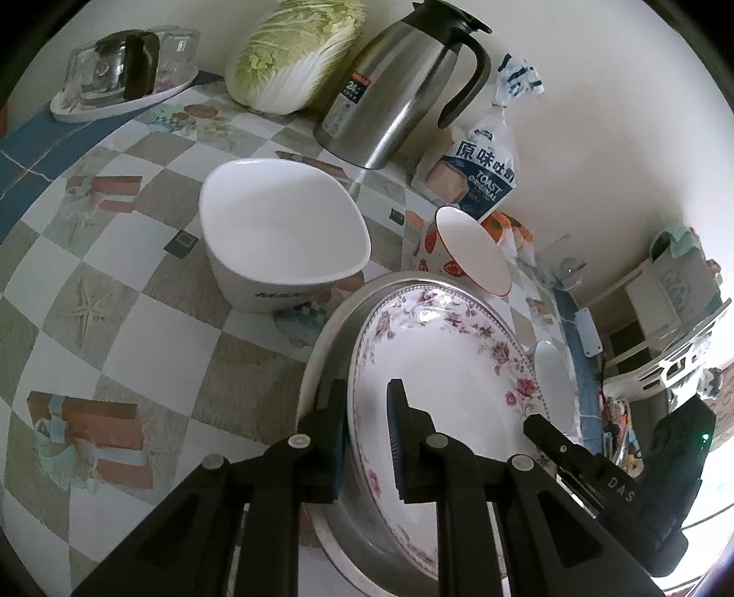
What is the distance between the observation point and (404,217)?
0.342 meters

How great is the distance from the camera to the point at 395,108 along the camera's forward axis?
28.9 centimetres

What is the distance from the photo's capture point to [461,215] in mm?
294

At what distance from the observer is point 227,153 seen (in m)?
0.241

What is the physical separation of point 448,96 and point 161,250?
0.463 metres

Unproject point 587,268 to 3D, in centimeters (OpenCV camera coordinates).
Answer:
(59.6, -12.7, 57.7)

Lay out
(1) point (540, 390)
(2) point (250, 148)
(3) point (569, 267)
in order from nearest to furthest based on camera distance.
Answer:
1. (1) point (540, 390)
2. (2) point (250, 148)
3. (3) point (569, 267)

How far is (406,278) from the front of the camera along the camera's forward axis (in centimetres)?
15.9

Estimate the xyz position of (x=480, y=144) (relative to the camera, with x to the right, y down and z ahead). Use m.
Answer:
(0.157, -0.235, 0.311)

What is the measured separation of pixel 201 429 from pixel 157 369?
0.045 meters

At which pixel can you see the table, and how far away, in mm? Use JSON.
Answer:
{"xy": [152, 294], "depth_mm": 150}

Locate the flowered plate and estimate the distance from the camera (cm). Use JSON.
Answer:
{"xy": [441, 381], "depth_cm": 17.9}

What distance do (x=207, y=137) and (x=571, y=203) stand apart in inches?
26.15

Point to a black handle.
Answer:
[481, 70]

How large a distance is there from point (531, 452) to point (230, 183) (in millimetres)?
291

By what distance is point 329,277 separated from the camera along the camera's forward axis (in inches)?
6.07

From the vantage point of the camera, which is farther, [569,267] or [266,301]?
[569,267]

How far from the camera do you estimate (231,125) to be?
26.6 cm

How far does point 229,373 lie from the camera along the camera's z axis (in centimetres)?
16.0

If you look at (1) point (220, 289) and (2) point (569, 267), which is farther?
(2) point (569, 267)
